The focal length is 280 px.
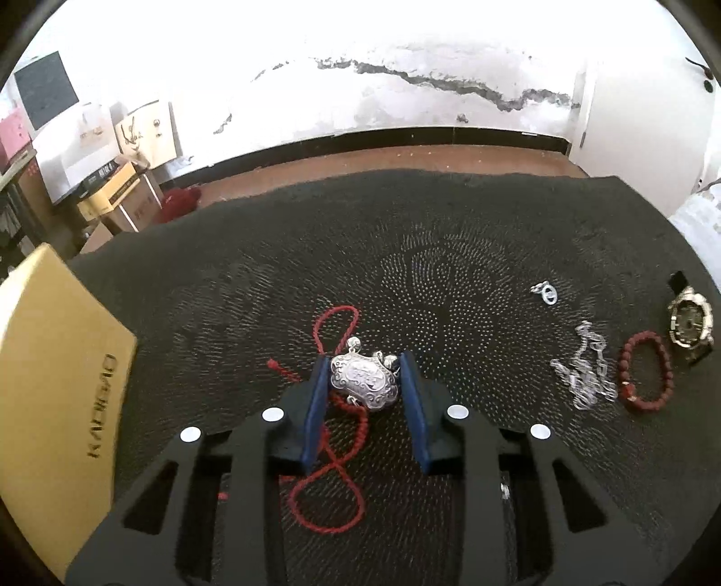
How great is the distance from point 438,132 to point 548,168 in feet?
2.05

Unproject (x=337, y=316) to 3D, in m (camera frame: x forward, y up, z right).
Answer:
(0.164, -0.015, -0.014)

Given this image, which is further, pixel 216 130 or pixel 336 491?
pixel 216 130

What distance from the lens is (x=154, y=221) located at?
3.451 feet

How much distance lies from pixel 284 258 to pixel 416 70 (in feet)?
4.27

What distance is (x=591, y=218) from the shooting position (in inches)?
8.05

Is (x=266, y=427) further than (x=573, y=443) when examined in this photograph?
No

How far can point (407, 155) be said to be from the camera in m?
1.20

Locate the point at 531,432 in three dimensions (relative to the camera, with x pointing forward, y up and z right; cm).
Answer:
(6.4, -4.2, 5.1)

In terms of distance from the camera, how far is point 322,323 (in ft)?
0.53

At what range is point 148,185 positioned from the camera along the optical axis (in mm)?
968

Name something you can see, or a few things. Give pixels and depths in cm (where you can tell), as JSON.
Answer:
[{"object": "cardboard box", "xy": [54, 383]}, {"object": "skirting board", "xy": [406, 135], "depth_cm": 123.0}]

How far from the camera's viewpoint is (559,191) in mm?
233

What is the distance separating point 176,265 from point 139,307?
53 mm

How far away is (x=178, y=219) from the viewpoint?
268 mm

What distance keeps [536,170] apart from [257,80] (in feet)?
4.68

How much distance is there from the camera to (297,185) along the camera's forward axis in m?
0.27

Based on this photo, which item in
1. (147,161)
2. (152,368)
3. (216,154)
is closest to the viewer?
(152,368)
